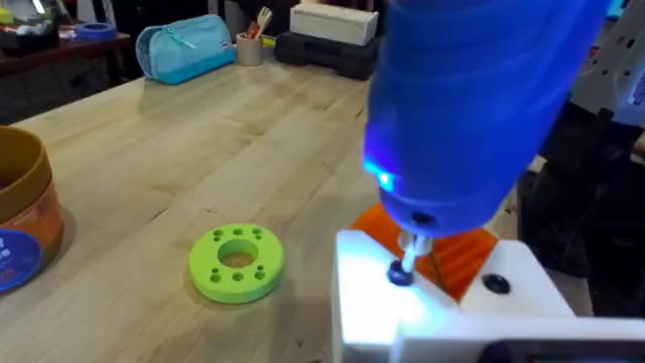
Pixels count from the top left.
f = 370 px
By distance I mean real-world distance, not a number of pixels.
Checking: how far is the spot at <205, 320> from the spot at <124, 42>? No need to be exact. Straight line: 1.35 metres.
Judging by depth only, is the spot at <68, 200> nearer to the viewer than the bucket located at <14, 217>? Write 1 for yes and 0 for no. 0
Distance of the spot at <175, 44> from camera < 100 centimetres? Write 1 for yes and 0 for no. 1
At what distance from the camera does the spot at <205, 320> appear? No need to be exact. The camera is 0.31 metres from the spot at <205, 320>.
